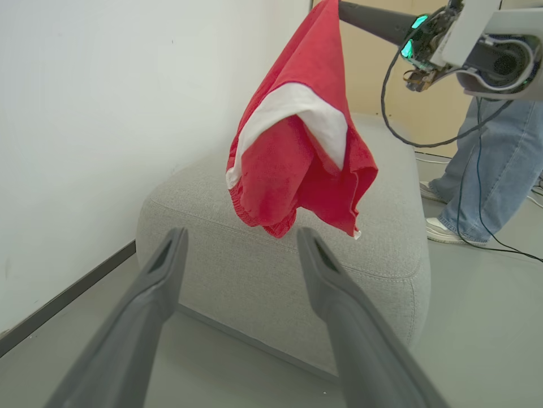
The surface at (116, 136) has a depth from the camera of 72.6 centimetres.
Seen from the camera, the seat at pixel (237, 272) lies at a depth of 47.7 centimetres.
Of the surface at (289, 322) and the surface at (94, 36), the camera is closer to the surface at (289, 322).
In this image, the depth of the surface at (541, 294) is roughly 89.3 centimetres.
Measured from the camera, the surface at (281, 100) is 22.3 centimetres away.
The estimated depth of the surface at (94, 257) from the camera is 74.2 centimetres.
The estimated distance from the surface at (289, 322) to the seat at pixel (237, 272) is 12.4 centimetres.
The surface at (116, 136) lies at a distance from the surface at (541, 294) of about 138.7 centimetres.
